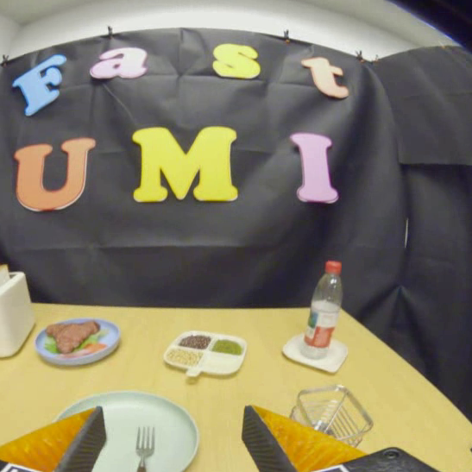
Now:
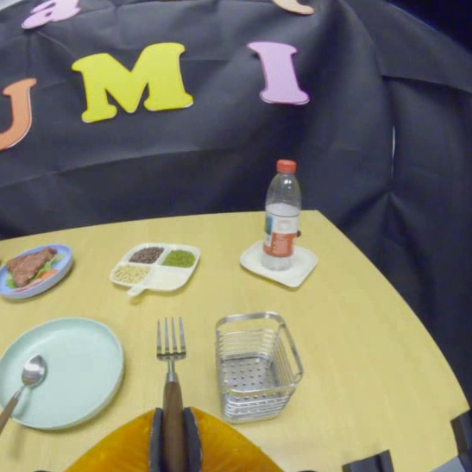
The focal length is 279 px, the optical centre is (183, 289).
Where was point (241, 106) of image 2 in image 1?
[279, 203]
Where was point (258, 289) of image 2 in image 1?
[301, 375]
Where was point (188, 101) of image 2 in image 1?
[233, 194]
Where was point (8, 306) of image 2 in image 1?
[48, 369]
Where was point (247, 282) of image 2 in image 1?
[290, 369]
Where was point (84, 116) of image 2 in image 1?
[136, 194]
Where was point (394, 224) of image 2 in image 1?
[403, 316]
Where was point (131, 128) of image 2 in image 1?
[178, 214]
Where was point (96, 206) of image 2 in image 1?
[133, 288]
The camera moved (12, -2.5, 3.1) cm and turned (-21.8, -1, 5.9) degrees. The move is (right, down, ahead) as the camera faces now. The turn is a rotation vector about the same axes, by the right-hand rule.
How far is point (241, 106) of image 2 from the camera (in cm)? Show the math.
Match in image 1: (279, 203)
Lens distortion: too large to triangulate
Depth by eye ~ 68.5 cm
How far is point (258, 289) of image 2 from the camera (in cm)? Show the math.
Match in image 1: (301, 375)
Lens distortion: too large to triangulate
Depth by eye ~ 49.0 cm
